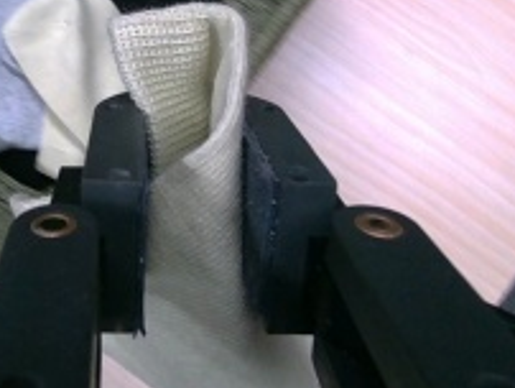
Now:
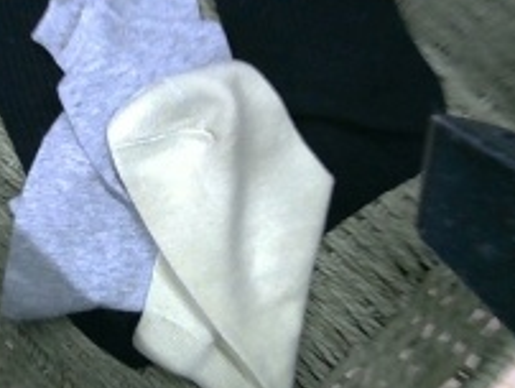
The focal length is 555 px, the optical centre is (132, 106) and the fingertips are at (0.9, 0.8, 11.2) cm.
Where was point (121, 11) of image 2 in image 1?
out of view
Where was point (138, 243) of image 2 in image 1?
[32, 102]
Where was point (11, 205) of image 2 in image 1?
out of view
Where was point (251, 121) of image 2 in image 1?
[91, 14]
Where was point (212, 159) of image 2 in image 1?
[68, 37]
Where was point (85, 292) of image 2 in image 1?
[0, 136]
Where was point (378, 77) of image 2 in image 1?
out of view
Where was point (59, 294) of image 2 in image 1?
out of view
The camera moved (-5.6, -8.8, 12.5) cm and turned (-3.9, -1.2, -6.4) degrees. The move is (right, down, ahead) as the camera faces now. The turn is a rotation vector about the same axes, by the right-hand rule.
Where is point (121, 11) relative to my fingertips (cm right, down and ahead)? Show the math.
Match in image 1: out of view, so can't triangulate
Estimated depth ≈ 23.3 cm
Right of the camera = (x - centre x) · depth / focal length = (121 - 132) · 23.3 / 555 = -0.5 cm
Down from the camera = (y - centre y) · depth / focal length = (11 - 106) · 23.3 / 555 = -4.0 cm
From the fingertips = (right, down, depth) - fingertips = (-0.5, -4.0, 23.3) - (0.9, 0.8, 11.2) = (-1.4, -4.8, 12.1) cm
If I closed now, would that point be between the fingertips? no
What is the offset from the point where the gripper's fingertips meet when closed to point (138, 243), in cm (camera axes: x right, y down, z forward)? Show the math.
Match in image 1: (32, 102)
Lens distortion: small
With the camera's turn undone = (32, 102) rotated by (3.9, 1.2, 6.4) degrees = (47, 54)
Shift in y = 54 - 243 = -189 px
Pixels from centre = 54 - 106 = -52 px
Depth = (focal length · move down - pixels from centre · move ahead) / shift = (555 · (-8.8) - (-52) · 12.5) / (-189) = (-4884 - (-650)) / (-189) = -4234 / (-189) = 22.4 cm
Right of the camera = (x - centre x) · depth / focal length = (138 - 132) · 22.4 / 555 = 0.2 cm
Down from the camera = (y - centre y) · depth / focal length = (243 - 106) · 22.4 / 555 = 5.5 cm
From the fingertips = (right, down, depth) - fingertips = (0.2, 5.5, 22.4) - (0.9, 0.8, 11.2) = (-0.7, 4.7, 11.2) cm
If I closed now, would that point be between the fingertips? no
